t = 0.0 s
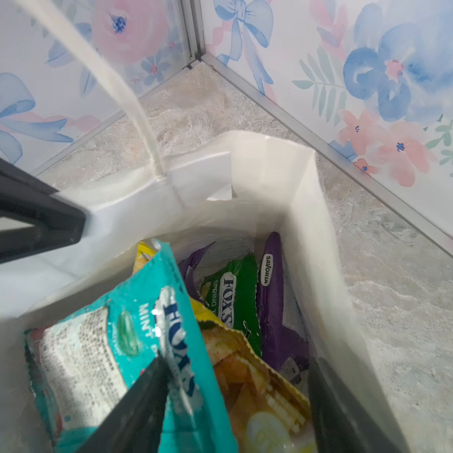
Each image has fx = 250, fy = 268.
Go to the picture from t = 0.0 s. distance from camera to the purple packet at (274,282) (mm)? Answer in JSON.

{"value_mm": 192}

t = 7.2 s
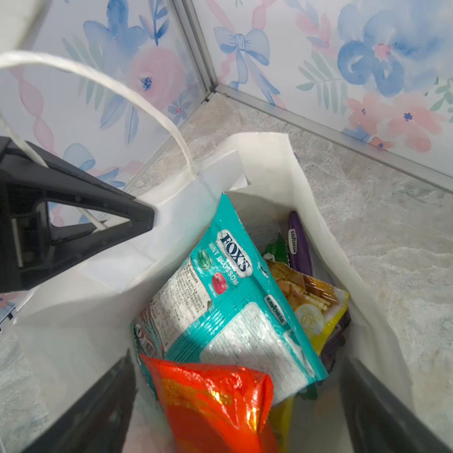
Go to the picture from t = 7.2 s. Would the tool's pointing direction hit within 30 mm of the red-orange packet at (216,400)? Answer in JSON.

{"value": false}

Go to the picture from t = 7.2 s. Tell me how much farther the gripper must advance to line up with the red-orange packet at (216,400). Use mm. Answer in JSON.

{"value_mm": 33}

